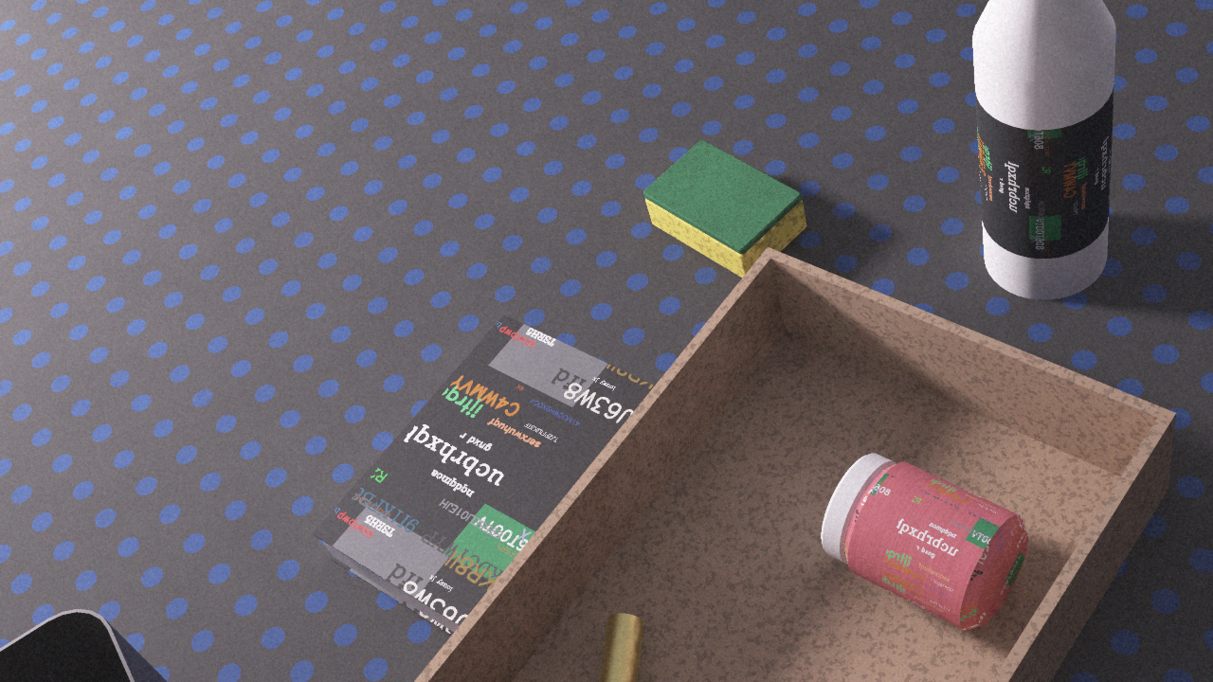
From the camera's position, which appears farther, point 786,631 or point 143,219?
point 143,219

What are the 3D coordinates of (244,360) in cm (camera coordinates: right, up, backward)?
(-25.5, -1.4, -109.5)

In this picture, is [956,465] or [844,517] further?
[956,465]

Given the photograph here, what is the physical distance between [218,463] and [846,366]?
42.2 cm

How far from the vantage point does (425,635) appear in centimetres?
92.5

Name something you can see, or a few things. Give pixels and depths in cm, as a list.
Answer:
- sponge [724,207]: 103.6 cm
- book [479,471]: 95.1 cm

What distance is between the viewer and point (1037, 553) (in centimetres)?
86.5

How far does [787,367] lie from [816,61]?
286mm

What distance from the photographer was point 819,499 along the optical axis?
0.918 meters

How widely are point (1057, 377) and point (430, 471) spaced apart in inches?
14.83

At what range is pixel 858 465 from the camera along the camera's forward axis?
85.1cm

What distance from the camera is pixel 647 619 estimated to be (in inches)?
35.22

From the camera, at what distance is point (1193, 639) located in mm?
818

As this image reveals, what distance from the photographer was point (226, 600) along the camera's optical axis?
38.28 inches

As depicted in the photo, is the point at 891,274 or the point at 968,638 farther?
the point at 891,274

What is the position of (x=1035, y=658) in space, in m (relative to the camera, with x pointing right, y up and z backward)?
(0.214, -0.159, -0.775)

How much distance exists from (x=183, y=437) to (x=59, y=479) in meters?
0.090

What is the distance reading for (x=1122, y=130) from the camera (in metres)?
1.046
